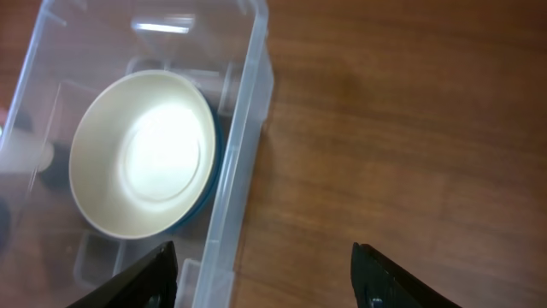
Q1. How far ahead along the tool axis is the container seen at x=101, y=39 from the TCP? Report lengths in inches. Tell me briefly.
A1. Looks like 13.2 inches.

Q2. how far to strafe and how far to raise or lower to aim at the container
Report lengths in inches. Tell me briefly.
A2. That's 9.3 inches to the left and 2.2 inches up.

